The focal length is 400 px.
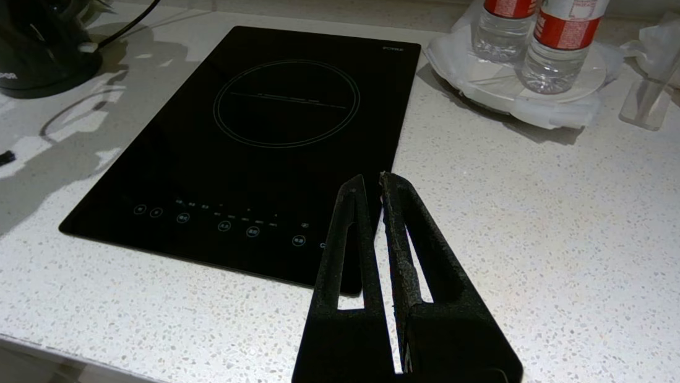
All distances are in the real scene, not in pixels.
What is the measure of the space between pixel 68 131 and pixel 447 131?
47.0 centimetres

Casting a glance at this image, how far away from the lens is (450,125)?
484 millimetres

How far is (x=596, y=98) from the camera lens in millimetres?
445

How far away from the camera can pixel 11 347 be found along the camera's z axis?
33.8 centimetres

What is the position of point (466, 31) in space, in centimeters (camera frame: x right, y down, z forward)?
(17.0, -21.6, 53.6)

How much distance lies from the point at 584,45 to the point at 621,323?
0.288 m

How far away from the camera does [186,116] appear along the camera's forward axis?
1.673 ft

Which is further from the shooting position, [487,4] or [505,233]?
[487,4]

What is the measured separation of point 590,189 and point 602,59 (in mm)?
192

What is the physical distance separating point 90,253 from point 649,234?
0.535m

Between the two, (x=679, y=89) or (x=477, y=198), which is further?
(x=679, y=89)

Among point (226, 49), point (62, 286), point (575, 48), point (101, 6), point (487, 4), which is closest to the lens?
point (62, 286)

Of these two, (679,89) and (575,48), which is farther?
(679,89)

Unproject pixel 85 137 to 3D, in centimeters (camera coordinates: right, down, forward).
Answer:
(-31.3, -6.6, 49.5)

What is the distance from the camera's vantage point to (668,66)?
1.622 feet

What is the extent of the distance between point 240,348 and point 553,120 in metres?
0.388

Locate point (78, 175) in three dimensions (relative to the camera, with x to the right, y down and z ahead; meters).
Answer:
(-0.294, -0.018, 0.452)

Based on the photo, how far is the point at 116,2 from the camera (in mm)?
731

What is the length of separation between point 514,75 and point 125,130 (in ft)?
1.603

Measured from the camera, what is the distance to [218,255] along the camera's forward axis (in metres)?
0.368

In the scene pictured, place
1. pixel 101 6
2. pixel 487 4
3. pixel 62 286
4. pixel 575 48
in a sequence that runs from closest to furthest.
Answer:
pixel 62 286 < pixel 575 48 < pixel 487 4 < pixel 101 6

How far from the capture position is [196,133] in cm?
48.6

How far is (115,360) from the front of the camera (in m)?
0.314
